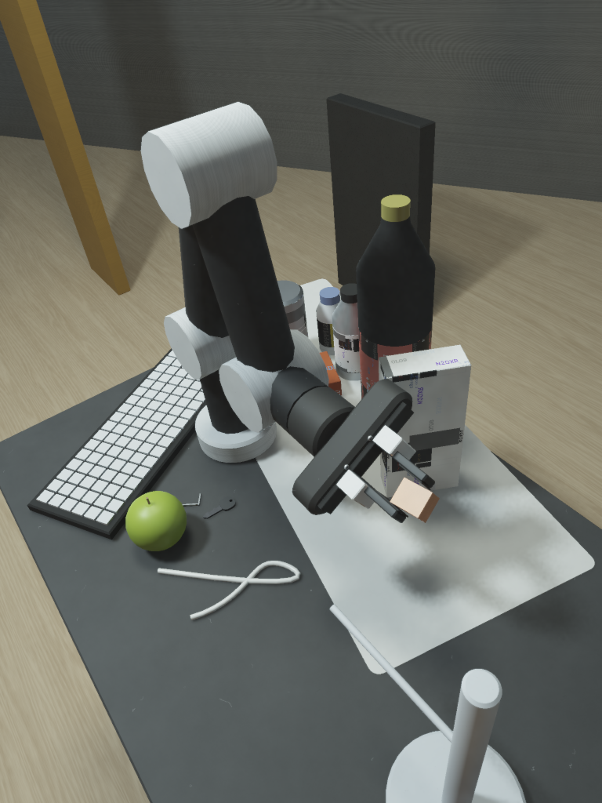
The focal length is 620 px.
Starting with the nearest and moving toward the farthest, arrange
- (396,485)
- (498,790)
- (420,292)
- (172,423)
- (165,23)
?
(498,790)
(420,292)
(396,485)
(172,423)
(165,23)

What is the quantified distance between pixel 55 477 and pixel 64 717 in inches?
30.97

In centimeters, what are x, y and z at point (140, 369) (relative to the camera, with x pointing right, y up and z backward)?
(-56.2, 11.1, -219.2)

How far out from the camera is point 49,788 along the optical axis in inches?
48.26

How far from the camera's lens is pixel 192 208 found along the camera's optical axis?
51.8 cm

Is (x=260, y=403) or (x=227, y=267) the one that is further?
(x=260, y=403)

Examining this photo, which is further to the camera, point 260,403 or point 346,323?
point 346,323

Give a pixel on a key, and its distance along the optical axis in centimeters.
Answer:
(223,506), 76.6 centimeters

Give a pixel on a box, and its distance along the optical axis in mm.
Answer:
(433, 415), 671 mm

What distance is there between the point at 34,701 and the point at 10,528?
0.523 metres

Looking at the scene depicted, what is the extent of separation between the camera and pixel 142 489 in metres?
0.785

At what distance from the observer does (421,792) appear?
0.512 metres

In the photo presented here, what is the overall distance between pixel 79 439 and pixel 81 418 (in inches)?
1.78

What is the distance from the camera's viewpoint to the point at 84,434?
2.930 ft

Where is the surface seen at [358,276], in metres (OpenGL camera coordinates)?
(0.064, 0.139, -0.694)

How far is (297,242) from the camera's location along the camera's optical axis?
2762 millimetres

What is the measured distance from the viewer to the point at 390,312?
0.690 m

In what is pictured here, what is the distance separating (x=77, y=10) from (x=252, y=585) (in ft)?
12.259

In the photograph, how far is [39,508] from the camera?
779 mm
